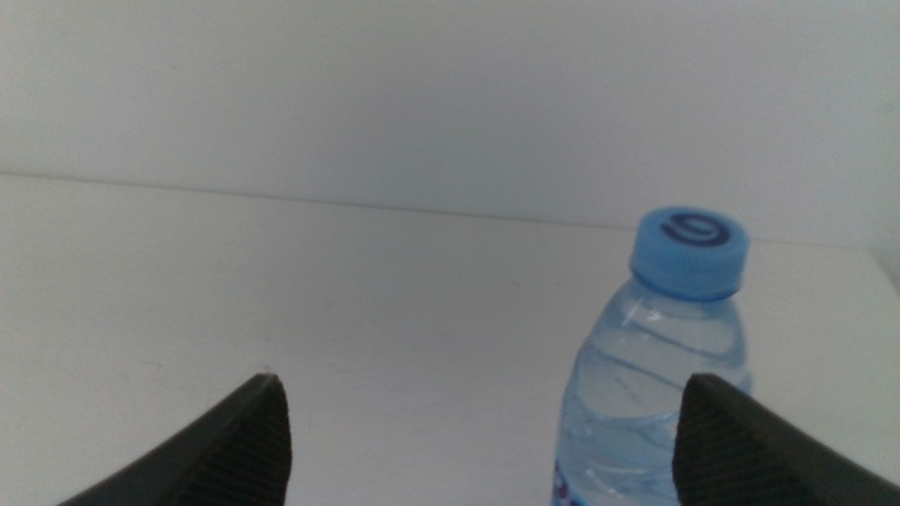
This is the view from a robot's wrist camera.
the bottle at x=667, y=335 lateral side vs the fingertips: right
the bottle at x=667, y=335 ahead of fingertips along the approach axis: 7.2 centimetres
